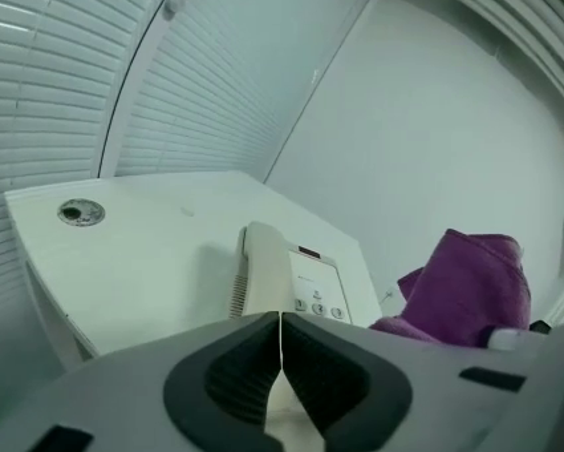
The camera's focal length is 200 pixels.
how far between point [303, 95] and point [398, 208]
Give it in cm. 93.9
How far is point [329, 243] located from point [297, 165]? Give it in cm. 78.5
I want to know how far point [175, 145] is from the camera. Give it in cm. 46.6
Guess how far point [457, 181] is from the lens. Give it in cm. 111.2
